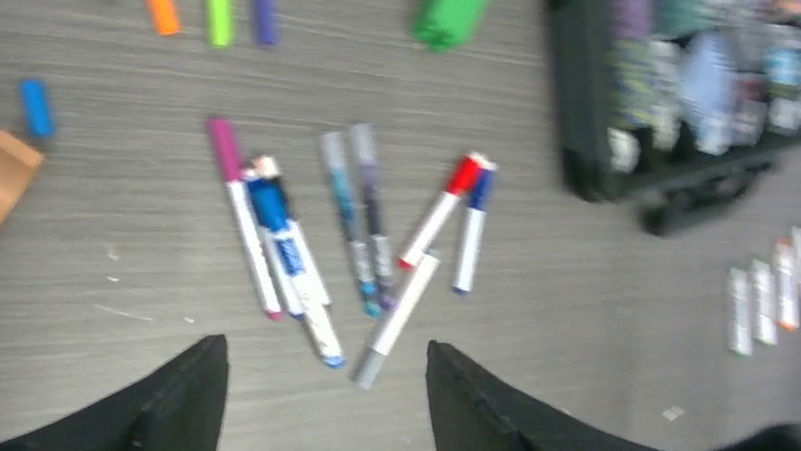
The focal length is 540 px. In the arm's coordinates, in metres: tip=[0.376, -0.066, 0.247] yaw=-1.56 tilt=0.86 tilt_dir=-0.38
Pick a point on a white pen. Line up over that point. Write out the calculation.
White pen: at (386, 333)
Going straight down, the gripper lands at: (189, 277)
Error right in the picture ~ 0.148 m
Error up in the picture ~ -0.050 m
Picture right, in the arm's axes = (cos(yaw), sin(yaw)) = (cos(-1.56), sin(-1.56)) = (0.011, -1.000)
Picture up, in the arm's axes = (-sin(yaw), cos(yaw)) = (1.000, 0.011)
Move = error right * picture right + error up * picture up = 0.148 * (0.011, -1.000) + (-0.050) * (1.000, 0.011) = (-0.048, -0.149) m
Goal = tip + move = (0.376, -0.066) + (-0.048, -0.149) = (0.328, -0.215) m
Length of the move = sqrt((-0.048)**2 + (-0.149)**2) = 0.157 m
Already lined up (within 0.02 m)? 0.157 >= 0.02, so no
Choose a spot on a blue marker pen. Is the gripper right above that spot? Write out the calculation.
Blue marker pen: at (273, 219)
Going straight down, the gripper lands at: (189, 277)
Error right in the picture ~ 0.051 m
Error up in the picture ~ 0.038 m
Picture right, in the arm's axes = (cos(yaw), sin(yaw)) = (cos(-1.56), sin(-1.56)) = (0.011, -1.000)
Picture up, in the arm's axes = (-sin(yaw), cos(yaw)) = (1.000, 0.011)
Move = error right * picture right + error up * picture up = 0.051 * (0.011, -1.000) + 0.038 * (1.000, 0.011) = (0.039, -0.051) m
Goal = tip + move = (0.376, -0.066) + (0.039, -0.051) = (0.415, -0.117) m
Length of the move = sqrt(0.039**2 + (-0.051)**2) = 0.064 m
Lined up (within 0.02 m)? 0.064 >= 0.02, so no
